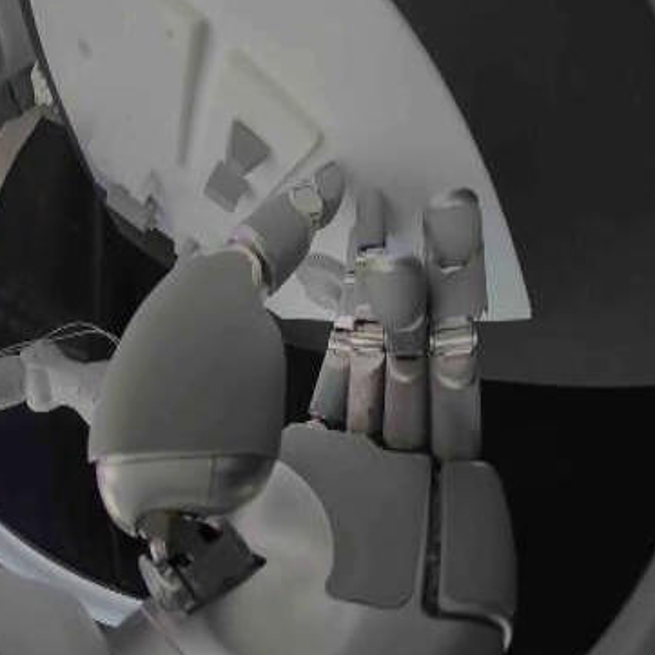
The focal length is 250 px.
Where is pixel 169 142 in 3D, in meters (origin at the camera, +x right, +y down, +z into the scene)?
(-0.106, -0.098, 0.123)

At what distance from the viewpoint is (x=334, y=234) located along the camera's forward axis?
0.162 metres

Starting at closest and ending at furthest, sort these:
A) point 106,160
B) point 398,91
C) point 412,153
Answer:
point 398,91 < point 412,153 < point 106,160

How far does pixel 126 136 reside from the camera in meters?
0.128

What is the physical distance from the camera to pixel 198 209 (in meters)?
0.199

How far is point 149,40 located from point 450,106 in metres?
0.138

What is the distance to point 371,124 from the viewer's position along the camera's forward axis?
0.291 feet

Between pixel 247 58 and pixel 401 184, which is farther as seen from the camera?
pixel 401 184

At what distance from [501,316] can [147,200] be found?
35.4 cm

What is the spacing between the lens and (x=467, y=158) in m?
0.086

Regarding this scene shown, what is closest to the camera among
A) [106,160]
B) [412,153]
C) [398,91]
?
[398,91]

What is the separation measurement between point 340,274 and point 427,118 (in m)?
0.114

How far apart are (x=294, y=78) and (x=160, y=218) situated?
0.900 ft

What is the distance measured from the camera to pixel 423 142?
0.088 metres

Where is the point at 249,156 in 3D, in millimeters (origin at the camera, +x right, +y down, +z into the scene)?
(-35, -63, 98)

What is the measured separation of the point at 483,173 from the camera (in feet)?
0.289

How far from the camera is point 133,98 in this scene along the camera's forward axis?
94 millimetres

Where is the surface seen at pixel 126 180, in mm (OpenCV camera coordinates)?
(-202, -113, 174)

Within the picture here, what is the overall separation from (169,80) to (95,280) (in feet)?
4.302

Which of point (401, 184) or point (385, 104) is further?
point (401, 184)

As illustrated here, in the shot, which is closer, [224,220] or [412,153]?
[412,153]

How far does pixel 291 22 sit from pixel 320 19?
0.038 feet

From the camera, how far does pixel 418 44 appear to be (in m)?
0.057
